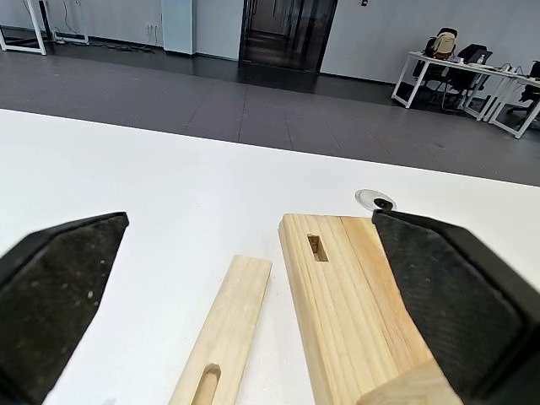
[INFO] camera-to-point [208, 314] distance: 20.8 cm
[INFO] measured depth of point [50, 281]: 6.0 cm
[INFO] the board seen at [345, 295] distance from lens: 21.8 cm
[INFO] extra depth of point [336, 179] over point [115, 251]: 36.8 cm
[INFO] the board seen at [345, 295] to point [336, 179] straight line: 27.7 cm
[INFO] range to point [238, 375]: 17.7 cm
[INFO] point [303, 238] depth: 26.9 cm
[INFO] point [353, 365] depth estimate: 17.5 cm
